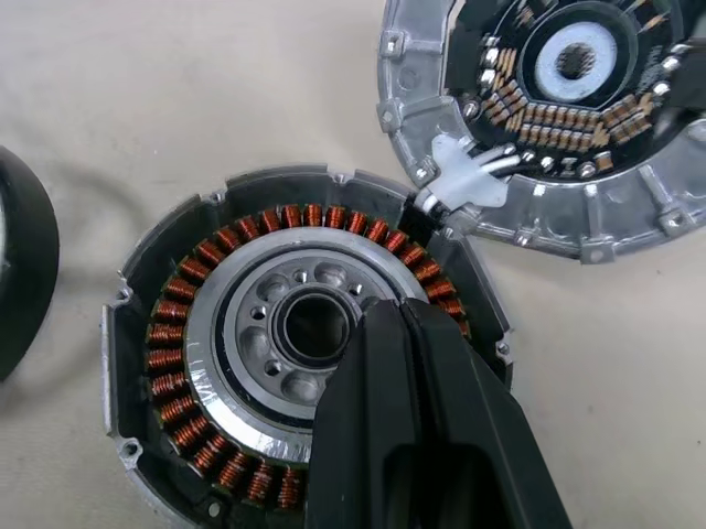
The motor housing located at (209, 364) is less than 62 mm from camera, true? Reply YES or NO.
NO
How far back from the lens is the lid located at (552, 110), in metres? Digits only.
0.102
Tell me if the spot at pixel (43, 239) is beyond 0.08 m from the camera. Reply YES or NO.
YES
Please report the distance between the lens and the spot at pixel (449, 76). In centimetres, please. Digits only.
10.8
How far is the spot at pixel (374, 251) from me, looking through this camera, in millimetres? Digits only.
118
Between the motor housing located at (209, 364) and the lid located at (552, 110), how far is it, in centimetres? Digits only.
9.9
